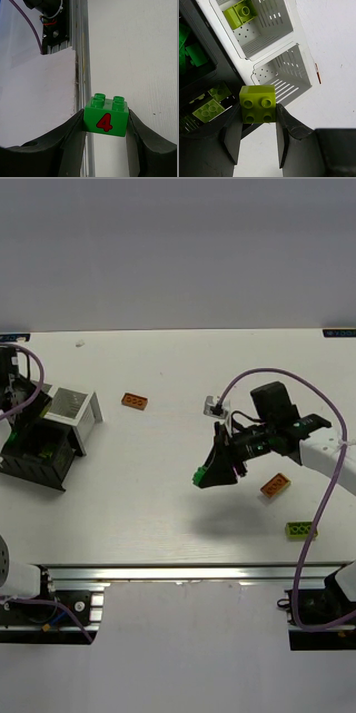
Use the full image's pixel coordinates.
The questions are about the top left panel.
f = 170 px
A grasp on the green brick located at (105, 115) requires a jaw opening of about 3.1cm.
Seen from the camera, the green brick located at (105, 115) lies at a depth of 12.2cm.
